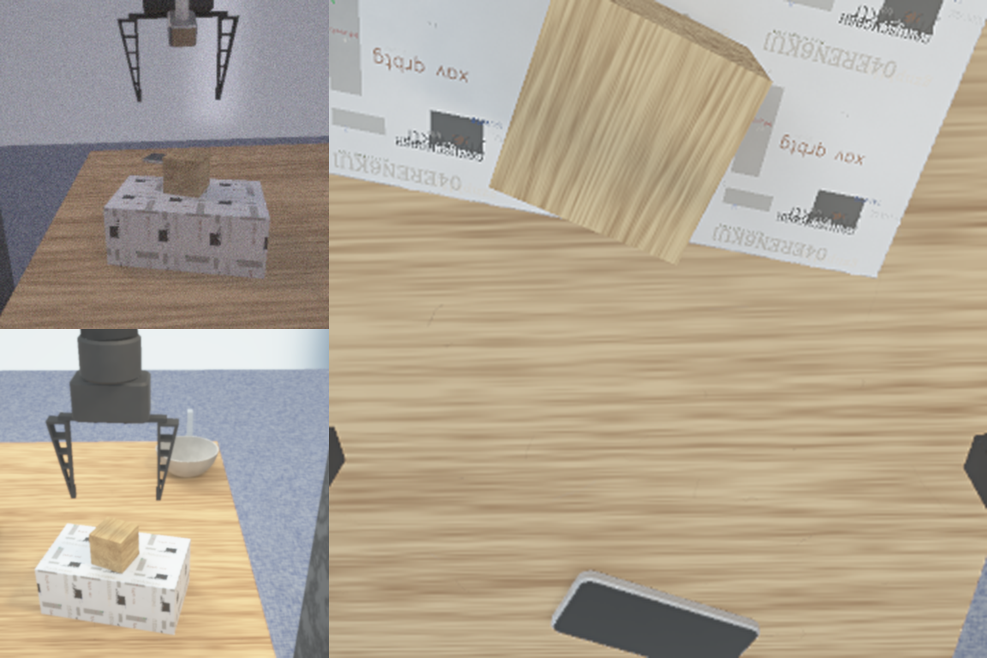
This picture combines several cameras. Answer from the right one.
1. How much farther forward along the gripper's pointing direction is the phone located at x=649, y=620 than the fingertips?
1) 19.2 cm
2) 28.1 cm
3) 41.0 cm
1
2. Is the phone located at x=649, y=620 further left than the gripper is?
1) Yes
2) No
1
